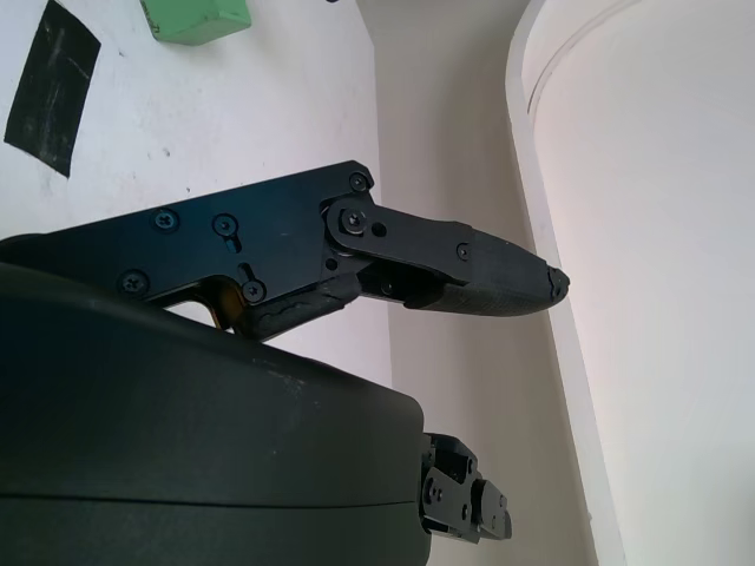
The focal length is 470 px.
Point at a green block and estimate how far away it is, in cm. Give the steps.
Pixel: (195, 21)
Opposite edges: (149, 22), (250, 22)
Span in pixels = 250 - 149 = 101 px
Actual span ≈ 6.2 cm
Distance from the camera = focal length · actual span / span in pixels = 470 · 6.2 / 101 = 28.9 cm
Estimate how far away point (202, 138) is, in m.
0.321
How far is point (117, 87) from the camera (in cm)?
25.0
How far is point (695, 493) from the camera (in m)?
0.624
